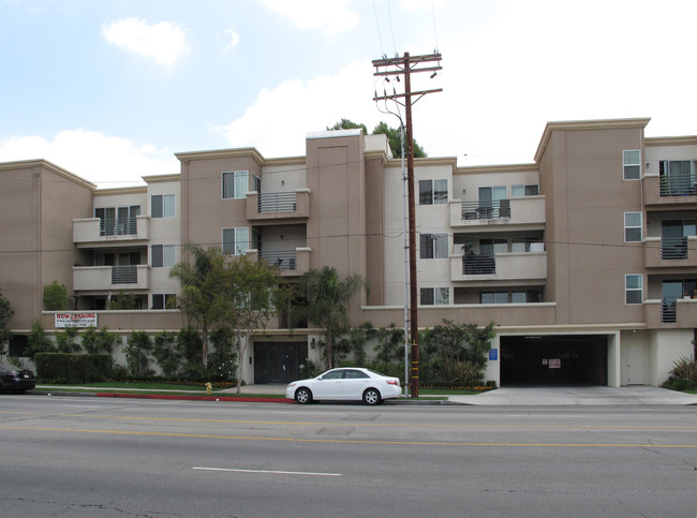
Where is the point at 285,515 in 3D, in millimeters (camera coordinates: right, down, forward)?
(-759, 3102, 7328)

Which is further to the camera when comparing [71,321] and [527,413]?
[71,321]

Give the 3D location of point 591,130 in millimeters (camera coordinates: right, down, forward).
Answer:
(11395, -6037, 28406)

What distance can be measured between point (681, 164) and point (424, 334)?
599 inches

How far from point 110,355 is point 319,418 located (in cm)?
1865

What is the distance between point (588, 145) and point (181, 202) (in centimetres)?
2065

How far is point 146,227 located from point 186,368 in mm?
8744

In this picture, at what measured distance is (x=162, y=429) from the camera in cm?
1458

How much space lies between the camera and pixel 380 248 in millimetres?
31672

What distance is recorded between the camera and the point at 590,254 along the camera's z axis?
28125 mm

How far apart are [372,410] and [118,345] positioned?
17.5 meters

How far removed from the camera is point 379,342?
94.3 feet

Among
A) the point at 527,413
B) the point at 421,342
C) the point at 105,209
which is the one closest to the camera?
the point at 527,413

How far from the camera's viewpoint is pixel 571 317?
2797cm

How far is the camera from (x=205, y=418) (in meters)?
16.8

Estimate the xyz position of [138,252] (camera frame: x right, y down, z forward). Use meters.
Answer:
(-12.52, -0.38, 36.16)

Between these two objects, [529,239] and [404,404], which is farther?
[529,239]

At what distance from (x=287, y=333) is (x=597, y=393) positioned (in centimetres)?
1441

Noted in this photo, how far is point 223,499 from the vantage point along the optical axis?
8109mm

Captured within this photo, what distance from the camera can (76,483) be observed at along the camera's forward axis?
30.0ft

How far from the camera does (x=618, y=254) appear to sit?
28047 millimetres

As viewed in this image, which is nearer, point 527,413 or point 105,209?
point 527,413

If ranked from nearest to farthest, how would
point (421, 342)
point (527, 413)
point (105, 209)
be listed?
point (527, 413)
point (421, 342)
point (105, 209)
